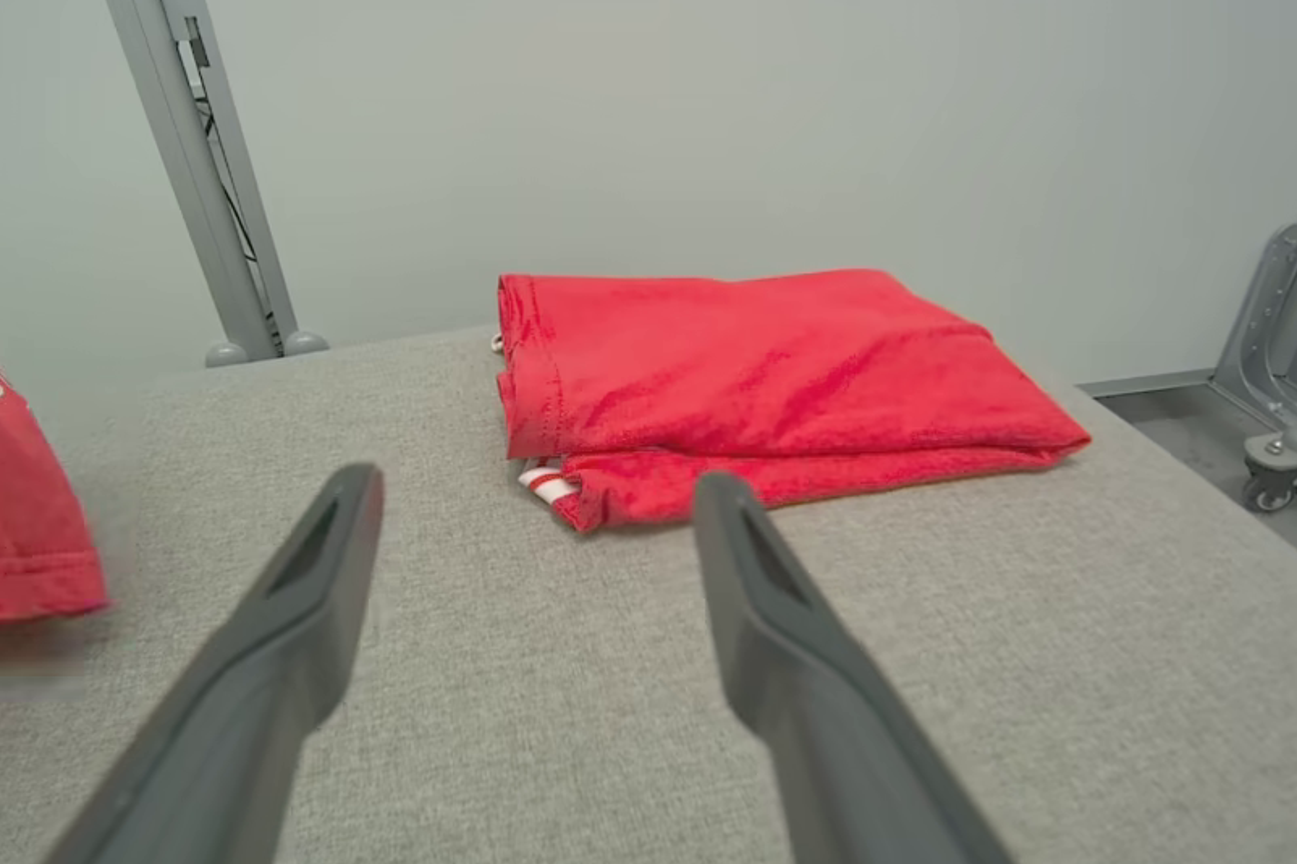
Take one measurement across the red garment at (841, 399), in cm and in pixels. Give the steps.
Actual span: about 20.5 cm
Endpoints: (504, 404), (1045, 396)
Span in the image = sqrt((1045 - 504)^2 + (404 - 396)^2) = 541 px
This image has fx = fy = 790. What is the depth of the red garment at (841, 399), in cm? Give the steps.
Distance from the camera = focal length * actual span / span in the image = 790 * 20.5 / 541 = 29.9 cm
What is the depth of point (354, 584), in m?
0.090
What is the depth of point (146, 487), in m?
0.315
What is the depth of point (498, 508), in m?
0.286
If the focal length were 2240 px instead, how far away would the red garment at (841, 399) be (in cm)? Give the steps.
Distance from the camera = focal length * actual span / span in the image = 2240 * 20.5 / 541 = 84.9 cm
